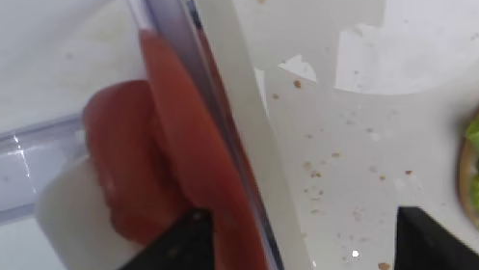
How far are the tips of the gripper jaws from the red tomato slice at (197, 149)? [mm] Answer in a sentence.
From the end effector fingertips to the red tomato slice at (197, 149) it is 36 mm.

